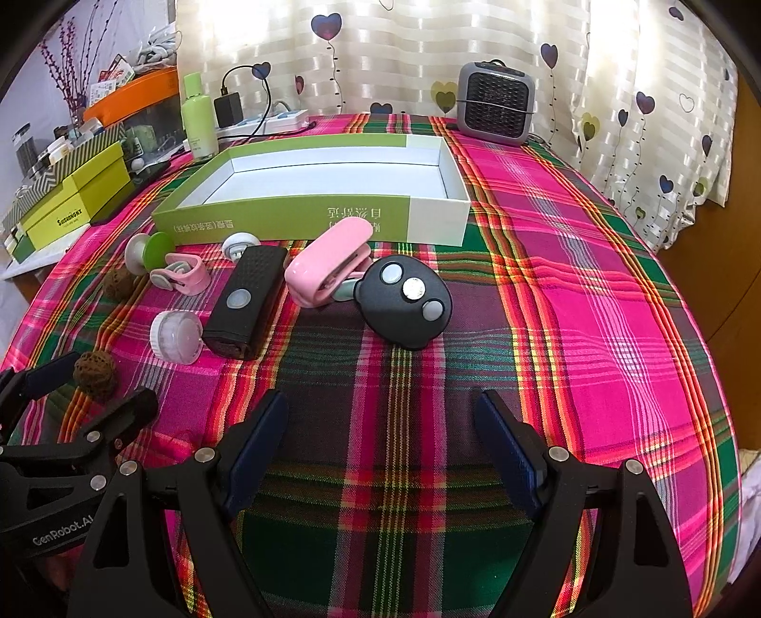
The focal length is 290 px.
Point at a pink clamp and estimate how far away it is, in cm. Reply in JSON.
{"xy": [328, 271], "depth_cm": 12.4}
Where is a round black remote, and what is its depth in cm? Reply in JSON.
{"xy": [404, 300], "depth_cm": 13.7}
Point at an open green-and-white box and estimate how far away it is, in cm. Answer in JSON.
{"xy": [286, 219], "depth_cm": 18.0}
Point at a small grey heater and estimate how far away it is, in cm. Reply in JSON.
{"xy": [495, 110], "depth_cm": 33.1}
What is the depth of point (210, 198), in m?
0.248
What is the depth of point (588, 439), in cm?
10.3
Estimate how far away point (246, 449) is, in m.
0.074
